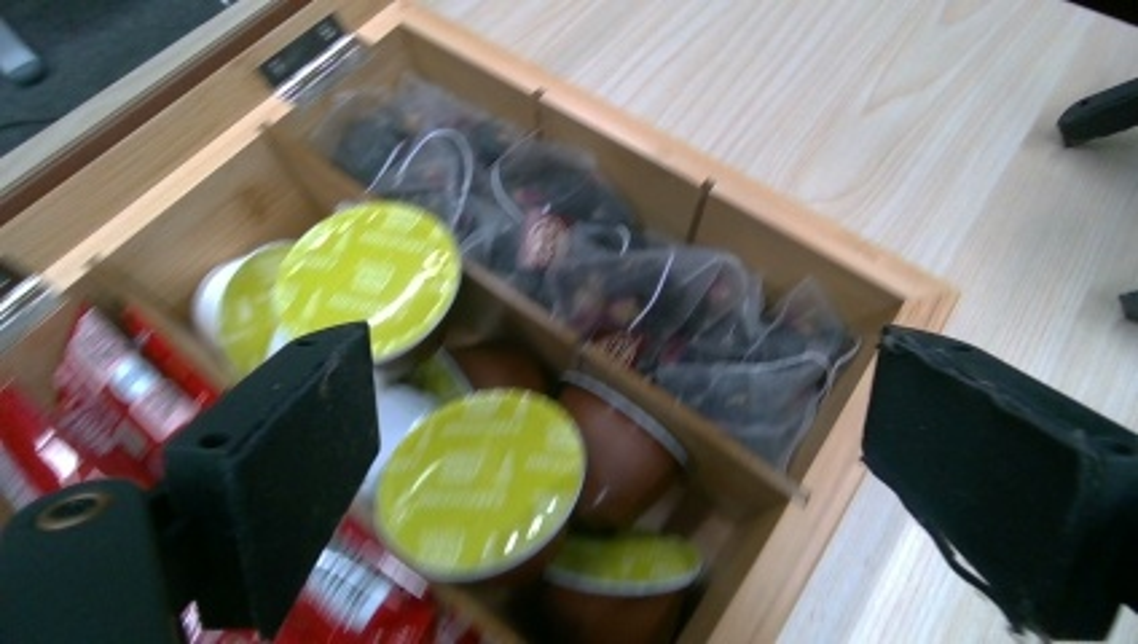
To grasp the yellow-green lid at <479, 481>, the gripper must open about 2 in.
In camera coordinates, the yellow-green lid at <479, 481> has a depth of 6 in.
